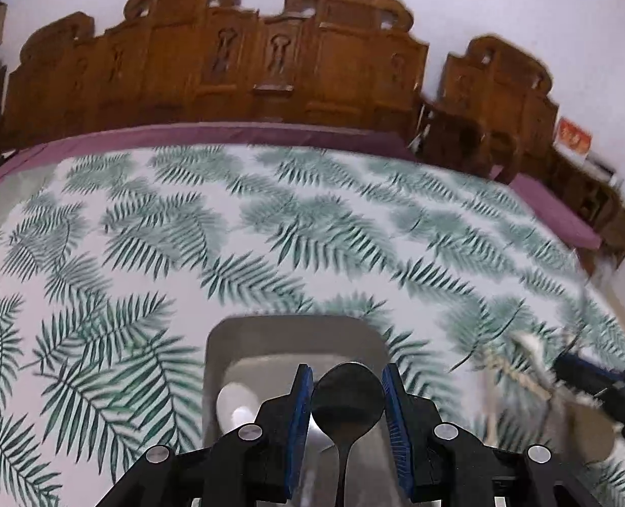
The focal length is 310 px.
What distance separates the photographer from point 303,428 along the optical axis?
90mm

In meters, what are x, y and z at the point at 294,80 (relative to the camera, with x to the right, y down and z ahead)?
(-0.088, -0.696, 1.111)

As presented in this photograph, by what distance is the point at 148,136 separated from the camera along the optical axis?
3.212 feet

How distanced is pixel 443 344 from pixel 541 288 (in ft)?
0.799

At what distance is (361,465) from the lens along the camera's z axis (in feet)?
0.585

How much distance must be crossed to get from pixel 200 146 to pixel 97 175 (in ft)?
0.720

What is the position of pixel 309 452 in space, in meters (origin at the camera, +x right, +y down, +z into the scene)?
(-0.005, 0.136, 0.183)

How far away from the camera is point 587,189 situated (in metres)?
0.993

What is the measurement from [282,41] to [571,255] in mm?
1215

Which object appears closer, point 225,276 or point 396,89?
point 225,276

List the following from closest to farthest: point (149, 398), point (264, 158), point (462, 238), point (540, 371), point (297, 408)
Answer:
point (297, 408) → point (149, 398) → point (540, 371) → point (462, 238) → point (264, 158)

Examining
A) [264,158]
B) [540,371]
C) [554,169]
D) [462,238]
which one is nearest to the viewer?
[540,371]

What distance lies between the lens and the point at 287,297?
302 millimetres

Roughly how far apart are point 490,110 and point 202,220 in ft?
4.615

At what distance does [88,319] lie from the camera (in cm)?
24.6

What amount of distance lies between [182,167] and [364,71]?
0.944m

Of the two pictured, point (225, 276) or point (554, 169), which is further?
point (554, 169)

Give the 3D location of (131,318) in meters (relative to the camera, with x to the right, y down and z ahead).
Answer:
(-0.174, 0.055, 0.256)

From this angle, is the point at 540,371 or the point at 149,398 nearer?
the point at 149,398

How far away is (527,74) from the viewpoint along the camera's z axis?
1.085m

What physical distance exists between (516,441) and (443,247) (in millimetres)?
282

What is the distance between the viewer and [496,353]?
0.272 meters

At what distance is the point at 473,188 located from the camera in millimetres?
633
